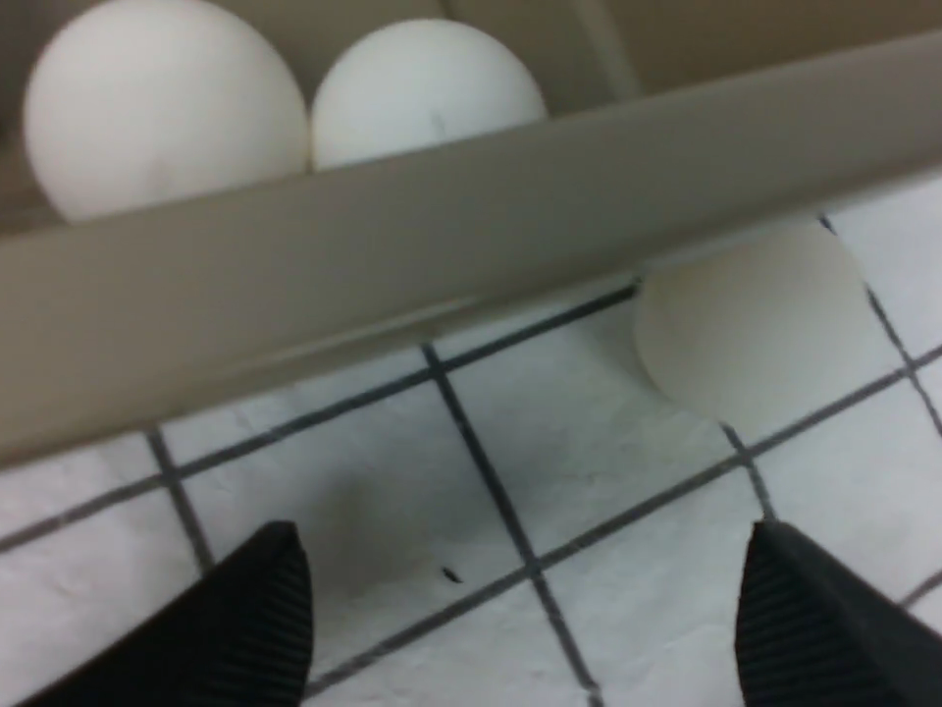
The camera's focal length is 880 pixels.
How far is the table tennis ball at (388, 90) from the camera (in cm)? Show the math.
Actual span: about 3.3 cm
Edges: (312, 108), (519, 60)
Span in pixels = sqrt((519 - 312)^2 + (108 - 60)^2) = 212 px
Depth = focal length * actual span / span in pixels = 880 * 3.3 / 212 = 13.7 cm
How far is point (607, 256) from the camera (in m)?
0.072
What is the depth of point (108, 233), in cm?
5.9
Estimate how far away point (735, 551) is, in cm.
16.7
